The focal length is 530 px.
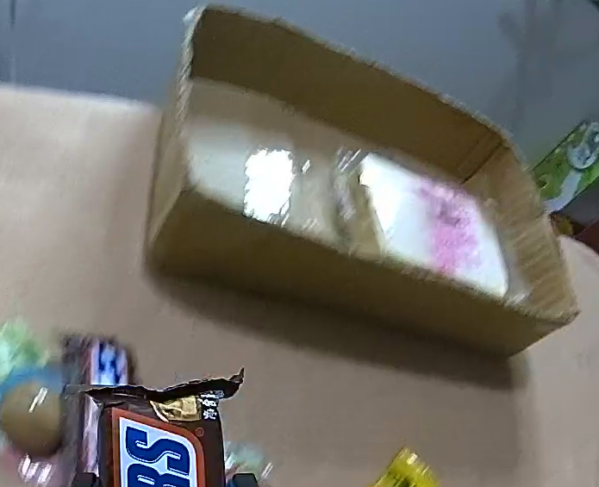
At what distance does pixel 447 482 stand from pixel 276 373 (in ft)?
0.379

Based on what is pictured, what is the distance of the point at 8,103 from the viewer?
263 mm

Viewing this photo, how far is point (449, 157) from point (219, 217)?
0.257 meters

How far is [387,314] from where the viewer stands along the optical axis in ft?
0.917

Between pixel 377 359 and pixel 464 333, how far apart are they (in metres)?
0.060

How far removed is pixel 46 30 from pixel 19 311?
1.917ft

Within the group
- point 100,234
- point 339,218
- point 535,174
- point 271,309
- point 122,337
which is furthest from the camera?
point 535,174

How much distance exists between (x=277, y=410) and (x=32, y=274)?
127 millimetres

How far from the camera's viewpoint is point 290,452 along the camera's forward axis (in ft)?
0.733

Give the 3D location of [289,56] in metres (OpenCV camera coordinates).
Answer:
(-0.001, -0.123, 0.335)

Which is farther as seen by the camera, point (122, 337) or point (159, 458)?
point (122, 337)

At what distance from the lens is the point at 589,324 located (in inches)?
17.34

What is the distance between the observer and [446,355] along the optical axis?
1.026 ft

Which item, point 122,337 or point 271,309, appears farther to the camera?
point 271,309

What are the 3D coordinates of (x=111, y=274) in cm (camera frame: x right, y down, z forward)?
(-8.5, 1.3, 23.2)

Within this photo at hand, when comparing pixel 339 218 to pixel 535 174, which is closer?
pixel 339 218

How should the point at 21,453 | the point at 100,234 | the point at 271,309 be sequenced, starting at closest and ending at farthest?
the point at 21,453 < the point at 100,234 < the point at 271,309

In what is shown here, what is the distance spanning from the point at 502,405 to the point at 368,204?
154 mm

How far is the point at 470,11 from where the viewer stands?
0.716 meters

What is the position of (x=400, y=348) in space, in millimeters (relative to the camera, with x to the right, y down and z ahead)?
(59, 57, 295)

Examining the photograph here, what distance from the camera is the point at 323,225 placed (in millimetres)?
311

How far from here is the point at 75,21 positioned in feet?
2.075

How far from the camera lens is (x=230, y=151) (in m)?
0.310
